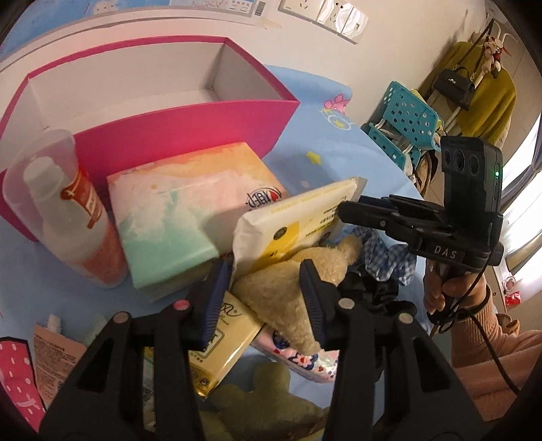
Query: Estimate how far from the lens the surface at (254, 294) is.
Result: Around 124 millimeters
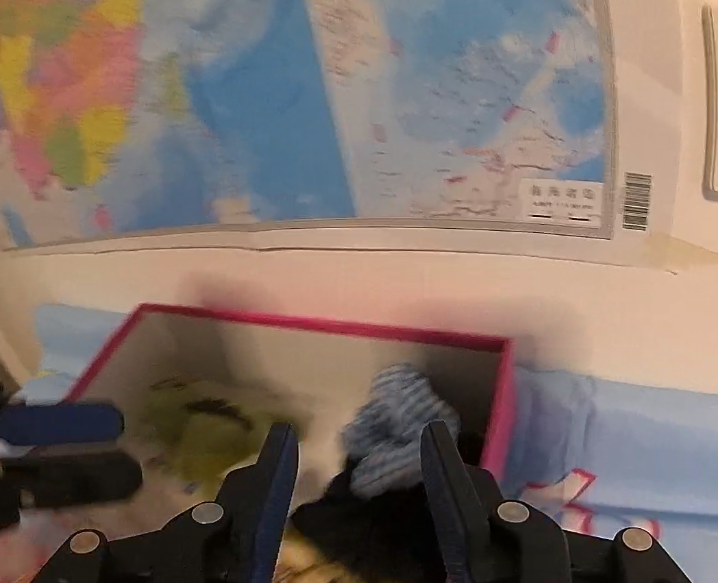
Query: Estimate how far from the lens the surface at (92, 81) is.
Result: Around 250 millimeters
